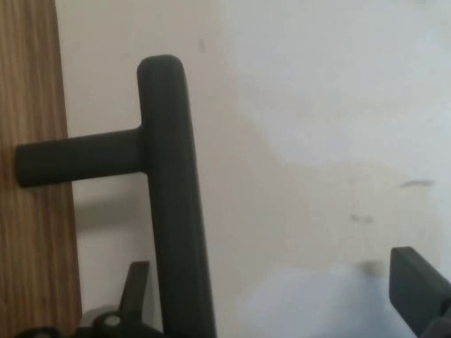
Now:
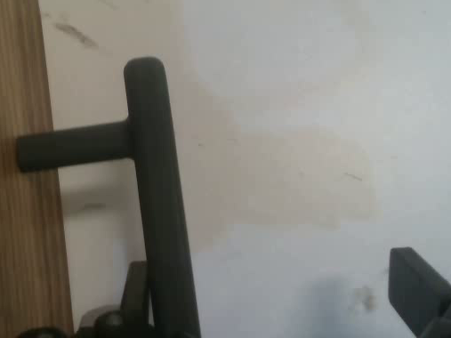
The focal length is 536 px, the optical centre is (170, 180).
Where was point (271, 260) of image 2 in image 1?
out of view
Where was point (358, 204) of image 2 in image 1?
out of view
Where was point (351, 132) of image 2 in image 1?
out of view
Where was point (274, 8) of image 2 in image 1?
out of view
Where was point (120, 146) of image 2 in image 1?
moved
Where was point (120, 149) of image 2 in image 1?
moved
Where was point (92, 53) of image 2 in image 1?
[405, 1]
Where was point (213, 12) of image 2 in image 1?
out of view
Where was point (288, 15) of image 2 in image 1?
out of view
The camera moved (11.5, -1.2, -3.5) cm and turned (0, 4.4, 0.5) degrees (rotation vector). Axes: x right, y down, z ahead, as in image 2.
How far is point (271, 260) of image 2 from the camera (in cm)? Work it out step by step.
Same point in image 1: out of view, so can't triangulate
Depth ≈ 24.2 cm
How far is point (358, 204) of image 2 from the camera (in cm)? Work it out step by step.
Same point in image 1: out of view, so can't triangulate
Depth ≈ 24.2 cm
